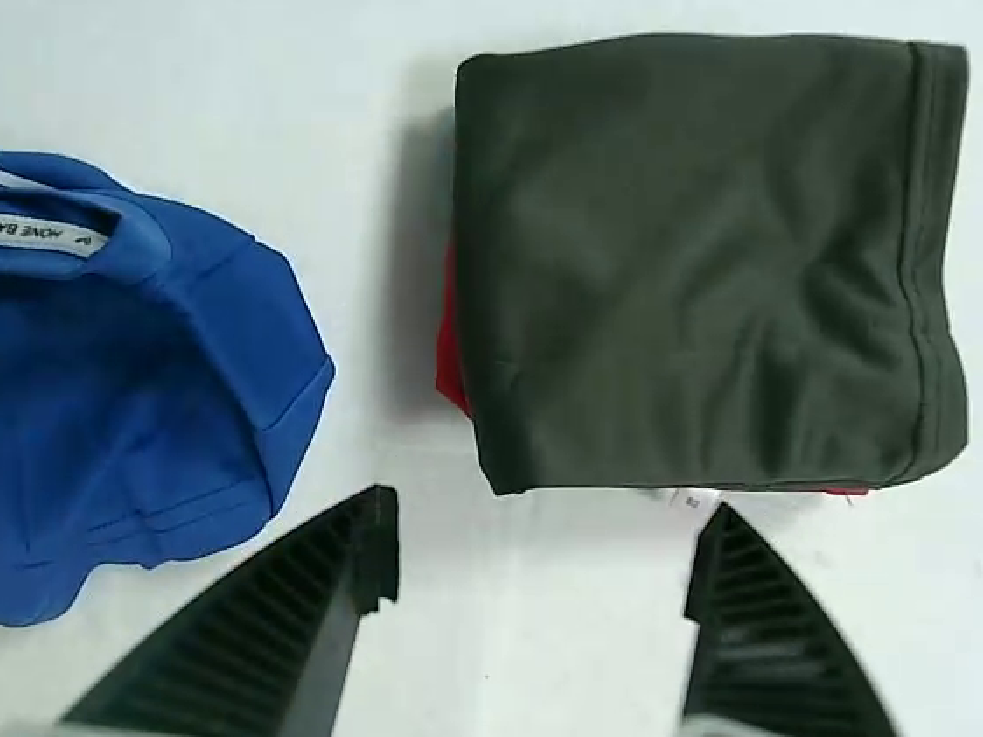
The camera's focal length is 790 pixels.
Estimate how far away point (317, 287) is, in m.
0.294
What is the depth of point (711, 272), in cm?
25.7
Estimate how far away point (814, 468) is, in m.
0.251
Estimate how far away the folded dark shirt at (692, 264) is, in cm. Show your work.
Actual size: about 16.3 cm
Edges: (457, 264), (941, 264)
Size in pixels = 941 - 457 = 484 px
Distance from the camera = focal length * actual size / size in pixels = 790 * 16.3 / 484 = 26.6 cm
